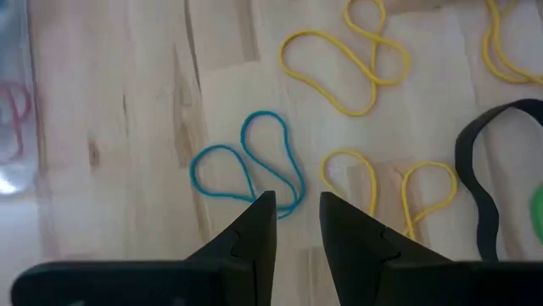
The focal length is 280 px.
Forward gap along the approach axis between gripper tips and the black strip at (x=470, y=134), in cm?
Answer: Still 6.7 cm.
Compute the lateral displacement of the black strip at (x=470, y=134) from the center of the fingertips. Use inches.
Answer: Probably 4.4 in to the right.
